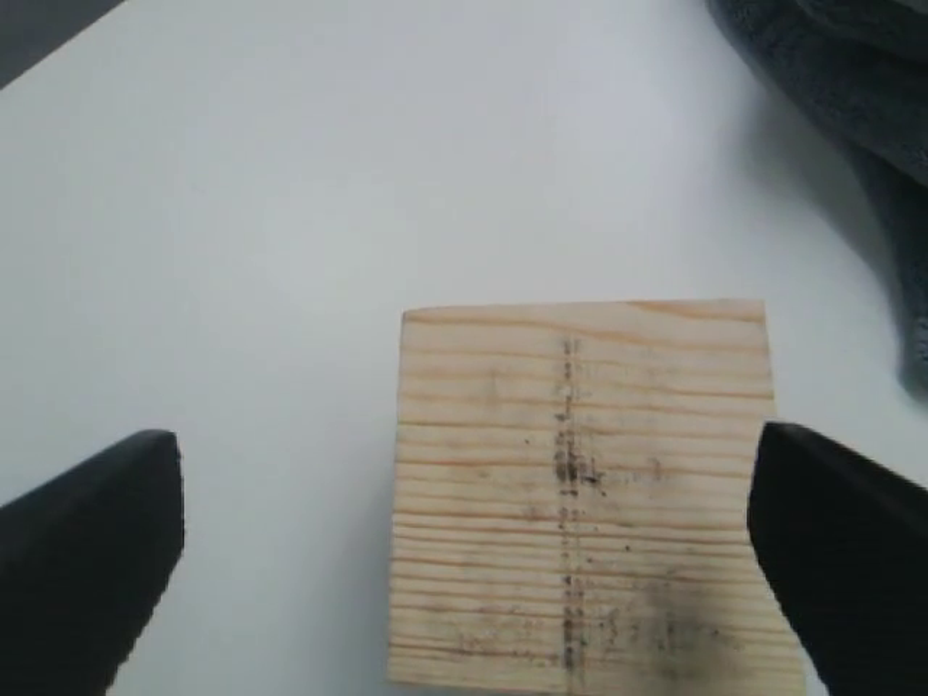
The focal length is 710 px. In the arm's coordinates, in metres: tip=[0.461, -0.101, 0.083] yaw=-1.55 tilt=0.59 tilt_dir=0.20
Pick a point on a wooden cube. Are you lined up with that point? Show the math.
Wooden cube: pixel (580, 422)
Spot straight below the gripper: (485, 500)
Offset right in the image ≈ 0.019 m
Offset up in the image ≈ 0.017 m
Image right, in the arm's axes = (cos(yaw), sin(yaw)) = (cos(-1.55), sin(-1.55)) = (0.021, -1.000)
Image up, in the arm's axes = (-sin(yaw), cos(yaw)) = (1.000, 0.021)
Move = offset right × image right + offset up × image up = 0.019 × (0.021, -1.000) + 0.017 × (1.000, 0.021) = (0.017, -0.019) m
Target = tip + move = (0.461, -0.101) + (0.017, -0.019) = (0.478, -0.120) m
Distance to move = √(0.017² + (-0.019)²) = 0.025 m
Lined up (within 0.02 m)? 0.025 ≥ 0.02, so no
